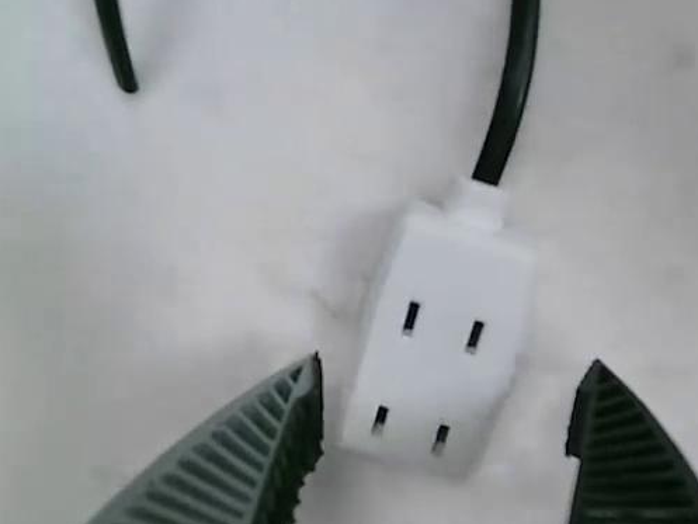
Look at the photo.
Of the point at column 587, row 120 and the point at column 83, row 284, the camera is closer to the point at column 587, row 120.
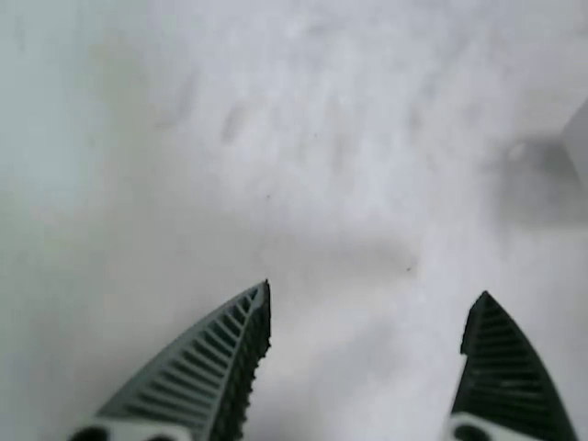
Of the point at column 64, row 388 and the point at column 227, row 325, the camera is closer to the point at column 227, row 325.
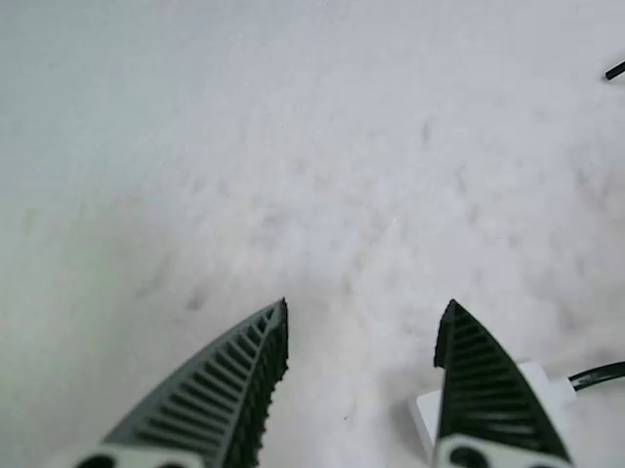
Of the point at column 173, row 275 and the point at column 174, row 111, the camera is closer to the point at column 173, row 275.
